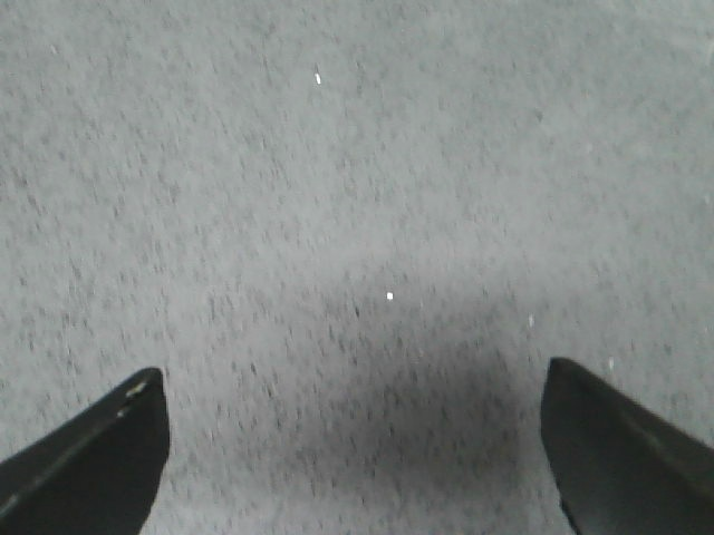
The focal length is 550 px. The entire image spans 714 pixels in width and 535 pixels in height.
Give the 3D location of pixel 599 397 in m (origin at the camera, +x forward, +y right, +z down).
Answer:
(0.095, 0.042, 0.024)

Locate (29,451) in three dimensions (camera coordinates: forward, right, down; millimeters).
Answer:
(82, -48, 29)

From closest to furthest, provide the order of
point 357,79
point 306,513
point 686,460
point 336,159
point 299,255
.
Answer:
point 686,460 < point 306,513 < point 299,255 < point 336,159 < point 357,79

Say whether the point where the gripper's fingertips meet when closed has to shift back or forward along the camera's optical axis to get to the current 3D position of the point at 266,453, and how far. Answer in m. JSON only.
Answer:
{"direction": "forward", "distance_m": 0.140}

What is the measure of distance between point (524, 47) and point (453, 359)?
21.7 centimetres

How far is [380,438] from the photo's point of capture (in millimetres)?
265

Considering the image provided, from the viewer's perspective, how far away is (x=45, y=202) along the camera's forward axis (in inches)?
11.24

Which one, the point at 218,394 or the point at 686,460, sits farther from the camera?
the point at 218,394

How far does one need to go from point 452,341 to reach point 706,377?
5.55 inches

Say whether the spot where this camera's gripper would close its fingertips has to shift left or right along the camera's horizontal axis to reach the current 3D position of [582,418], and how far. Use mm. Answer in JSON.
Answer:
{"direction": "right", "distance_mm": 37}

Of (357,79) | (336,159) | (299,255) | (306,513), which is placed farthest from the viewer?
(357,79)

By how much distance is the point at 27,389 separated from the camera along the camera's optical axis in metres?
0.252

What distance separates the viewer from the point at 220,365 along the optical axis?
0.879ft

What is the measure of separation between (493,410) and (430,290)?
0.225 feet

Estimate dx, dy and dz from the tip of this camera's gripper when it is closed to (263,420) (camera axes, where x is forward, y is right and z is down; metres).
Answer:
(0.145, -0.045, 0.047)

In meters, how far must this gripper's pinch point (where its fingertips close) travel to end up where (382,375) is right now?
0.163

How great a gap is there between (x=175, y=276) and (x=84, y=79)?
0.431 feet

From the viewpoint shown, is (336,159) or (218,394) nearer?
(218,394)

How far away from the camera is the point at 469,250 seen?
12.10 inches

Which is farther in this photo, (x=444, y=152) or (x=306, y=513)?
(x=444, y=152)

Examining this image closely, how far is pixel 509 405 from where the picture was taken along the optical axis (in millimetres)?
279

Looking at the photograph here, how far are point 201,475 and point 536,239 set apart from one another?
215 millimetres

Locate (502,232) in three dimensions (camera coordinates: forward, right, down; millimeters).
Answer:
(314, 85, -13)

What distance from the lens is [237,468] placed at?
25.2 centimetres

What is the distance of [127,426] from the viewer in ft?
0.308

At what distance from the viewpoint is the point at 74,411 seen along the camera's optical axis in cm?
25.2

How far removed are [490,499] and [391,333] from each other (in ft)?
0.297
